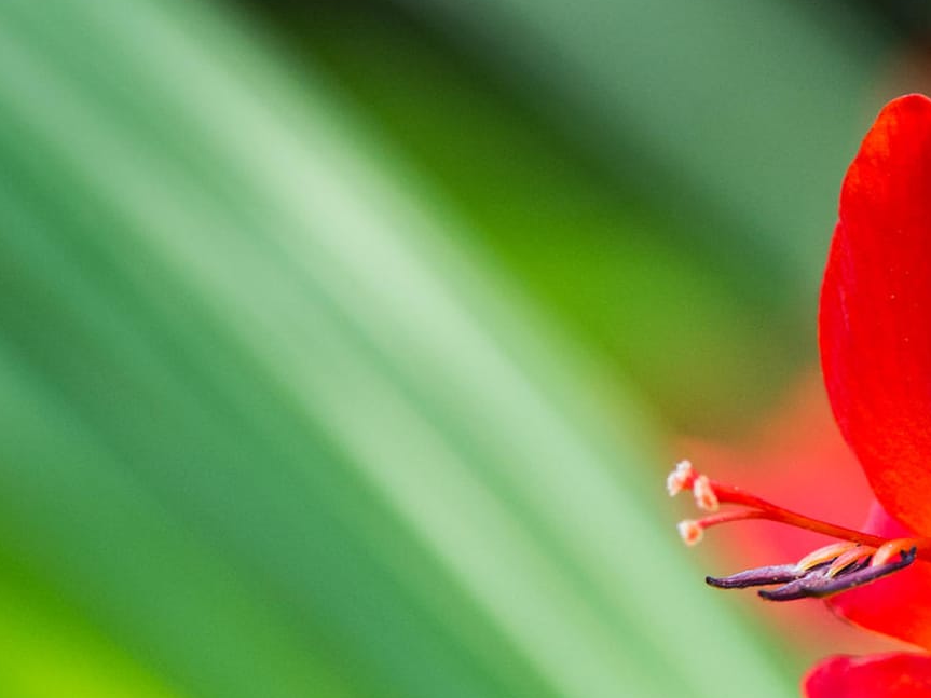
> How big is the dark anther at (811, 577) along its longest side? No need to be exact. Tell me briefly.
Along its longest axis, the dark anther at (811, 577) measures 0.01 metres.
